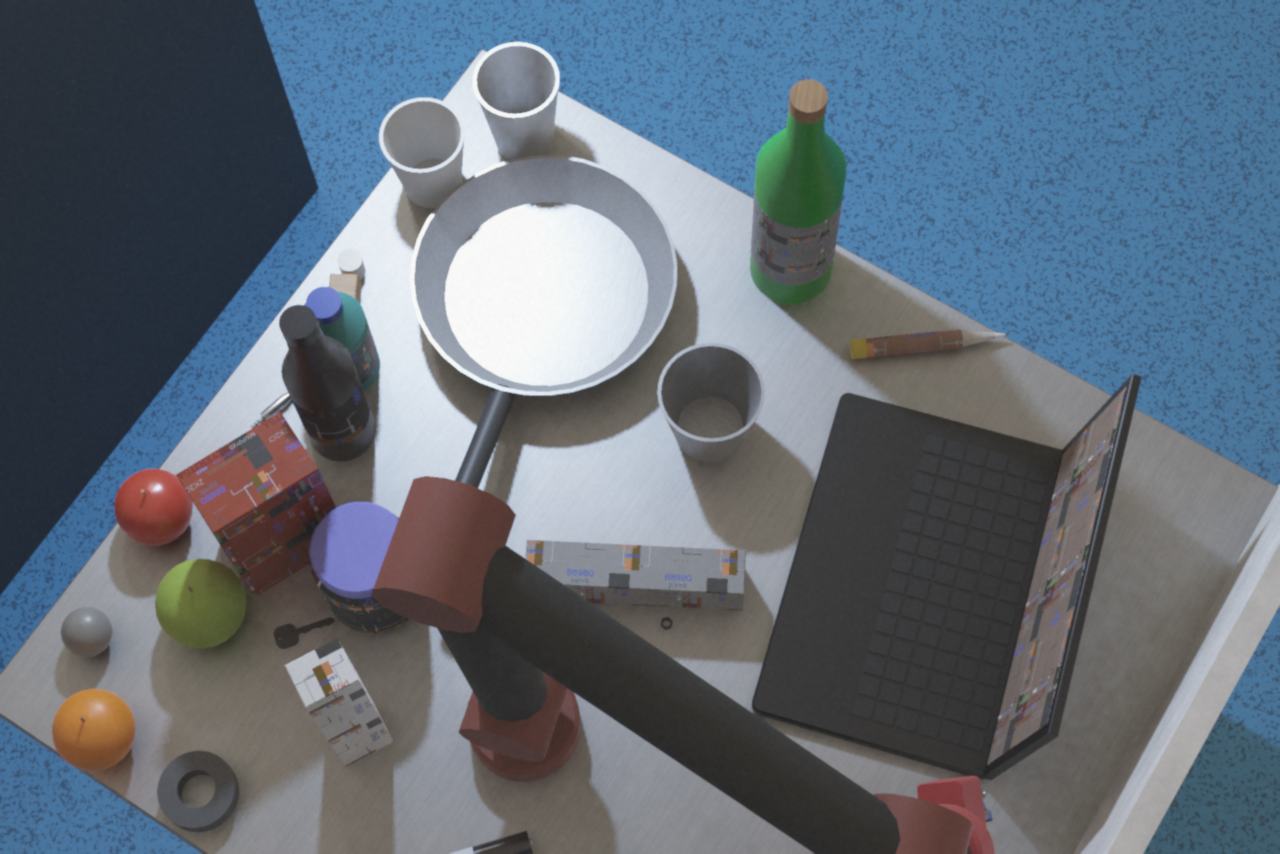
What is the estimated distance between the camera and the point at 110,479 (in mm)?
2506

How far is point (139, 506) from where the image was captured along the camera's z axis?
1.77 m

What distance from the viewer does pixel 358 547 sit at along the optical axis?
169.8 cm

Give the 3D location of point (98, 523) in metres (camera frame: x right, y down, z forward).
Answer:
(-0.649, 0.116, 2.485)

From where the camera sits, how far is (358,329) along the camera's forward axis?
5.856 ft

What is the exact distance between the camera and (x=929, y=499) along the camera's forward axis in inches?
71.13

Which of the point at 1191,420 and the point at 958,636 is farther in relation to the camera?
the point at 1191,420

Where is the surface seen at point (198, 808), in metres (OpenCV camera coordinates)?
(-0.365, 0.315, 1.711)

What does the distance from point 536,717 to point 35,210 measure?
2.712 ft

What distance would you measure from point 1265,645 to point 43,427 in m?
1.42

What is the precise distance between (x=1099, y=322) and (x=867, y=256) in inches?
11.69

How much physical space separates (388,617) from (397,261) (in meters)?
0.36

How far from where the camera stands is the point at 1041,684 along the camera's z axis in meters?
1.61

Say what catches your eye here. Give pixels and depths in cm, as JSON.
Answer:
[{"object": "pan", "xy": [541, 282], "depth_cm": 190.2}, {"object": "cup", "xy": [518, 91], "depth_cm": 193.8}]

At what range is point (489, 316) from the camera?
1890 mm

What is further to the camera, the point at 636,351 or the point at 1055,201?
the point at 1055,201

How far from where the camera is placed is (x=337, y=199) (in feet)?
8.67

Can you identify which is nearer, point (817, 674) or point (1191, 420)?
point (817, 674)
